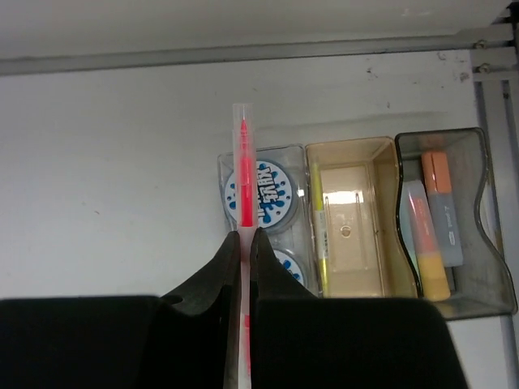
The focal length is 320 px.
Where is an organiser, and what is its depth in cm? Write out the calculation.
Pixel: (478, 279)
Endpoints: (437, 131), (473, 317)
Size in the image = sqrt((473 - 437)**2 + (317 - 131)**2) = 189 px
Physical size ~ 15.8 cm
Distance from the camera = focal length * physical size / size in the image = 320 * 15.8 / 189 = 26.8 cm
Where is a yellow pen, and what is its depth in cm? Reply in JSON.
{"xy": [319, 216], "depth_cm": 31.1}
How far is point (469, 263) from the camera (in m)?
0.306
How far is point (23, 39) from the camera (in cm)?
36.7
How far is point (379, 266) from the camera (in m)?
0.329
